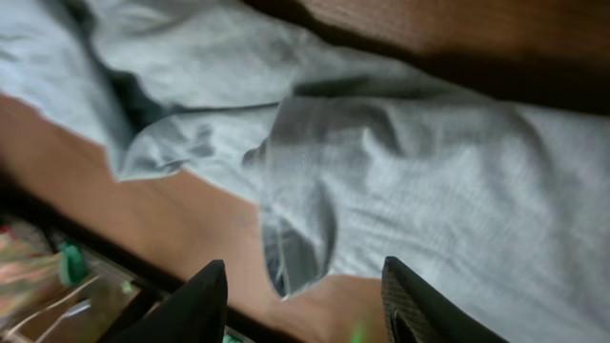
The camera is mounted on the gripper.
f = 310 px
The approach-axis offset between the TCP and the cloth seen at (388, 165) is 4.7 centimetres.
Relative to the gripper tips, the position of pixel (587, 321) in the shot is lower.
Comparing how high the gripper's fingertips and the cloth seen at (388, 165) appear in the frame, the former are lower.
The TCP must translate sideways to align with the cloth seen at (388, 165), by 3.6 centimetres to the right.
